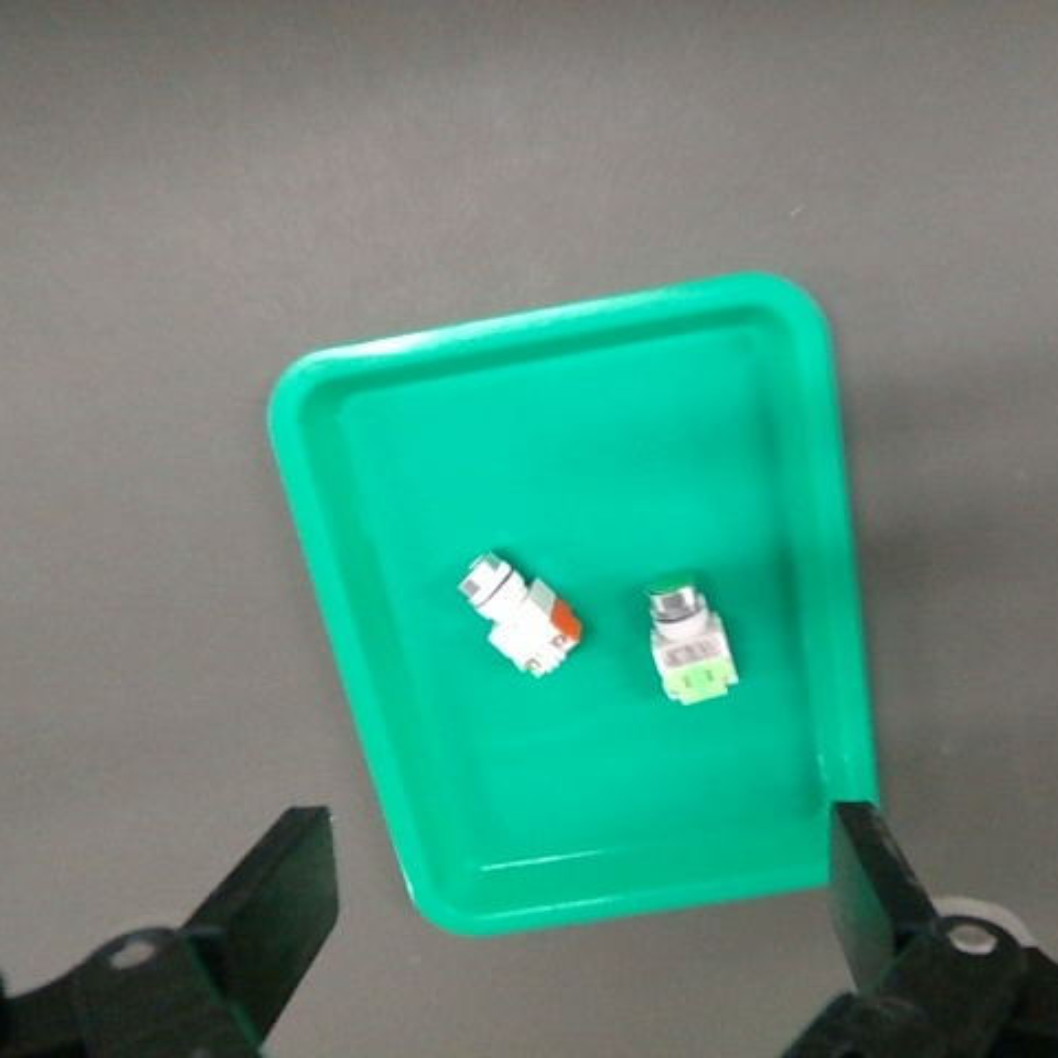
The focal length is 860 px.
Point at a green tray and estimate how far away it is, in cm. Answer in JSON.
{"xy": [616, 441], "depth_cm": 43.0}
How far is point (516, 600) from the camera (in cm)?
42.4
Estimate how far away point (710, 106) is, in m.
0.386
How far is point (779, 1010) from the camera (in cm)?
53.7
